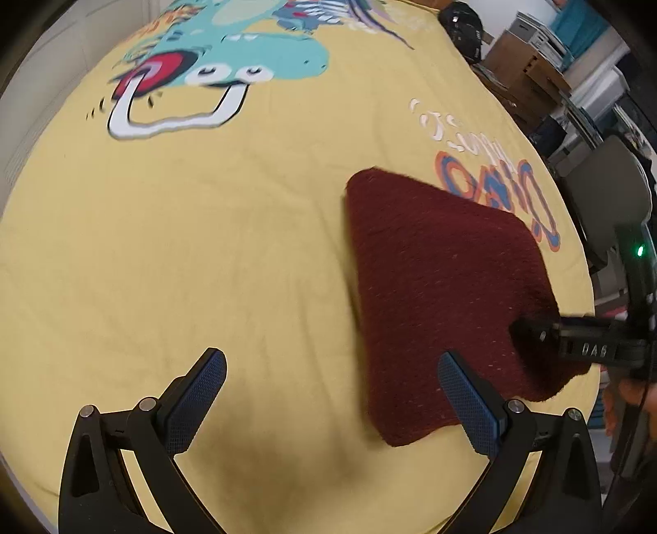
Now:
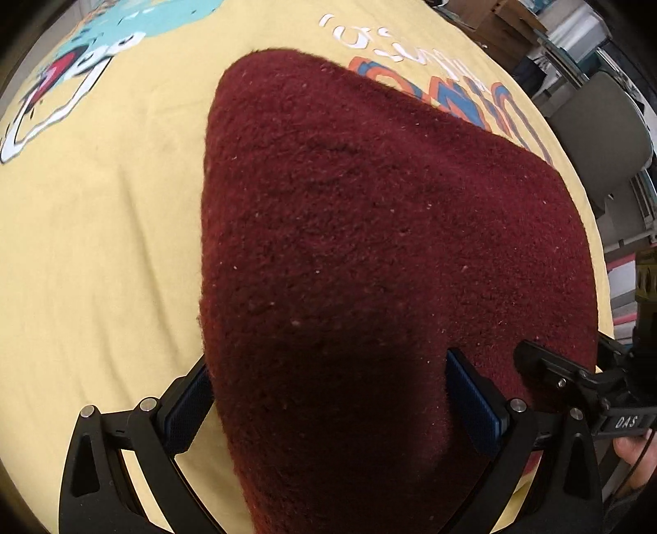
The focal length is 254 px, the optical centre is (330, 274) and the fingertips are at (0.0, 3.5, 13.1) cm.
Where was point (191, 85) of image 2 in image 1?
[345, 151]
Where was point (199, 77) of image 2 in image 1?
[349, 147]
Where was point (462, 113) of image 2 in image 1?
[498, 197]
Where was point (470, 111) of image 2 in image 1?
[502, 194]
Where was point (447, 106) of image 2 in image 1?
[489, 193]
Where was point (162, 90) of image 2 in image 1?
[324, 147]
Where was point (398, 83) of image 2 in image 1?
[463, 174]
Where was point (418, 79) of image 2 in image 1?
[473, 170]
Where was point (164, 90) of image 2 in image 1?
[325, 148]
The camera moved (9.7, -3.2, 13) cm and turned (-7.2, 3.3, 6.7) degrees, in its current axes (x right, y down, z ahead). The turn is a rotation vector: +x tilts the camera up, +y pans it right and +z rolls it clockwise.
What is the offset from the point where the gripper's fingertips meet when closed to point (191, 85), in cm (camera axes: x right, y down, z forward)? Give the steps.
Match in image 1: (345, 151)
Lens distortion: too large to triangulate
Depth: about 14.3 cm
Right of the camera: about -11.6 cm
Down from the camera: about -15.8 cm
Offset = (right, down, depth) - fingertips = (-11.6, -15.8, 14.3) - (0.0, 3.5, 13.1) = (-11.6, -19.3, 1.2) cm
Between the fingers? no
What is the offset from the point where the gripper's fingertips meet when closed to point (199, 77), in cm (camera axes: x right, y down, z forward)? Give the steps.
Match in image 1: (349, 147)
Lens distortion: too large to triangulate
Depth: about 14.6 cm
Right of the camera: about -11.2 cm
Down from the camera: about -16.8 cm
Offset = (right, down, depth) - fingertips = (-11.2, -16.8, 14.6) - (0.0, 3.5, 13.1) = (-11.2, -20.3, 1.5) cm
Between the fingers? no
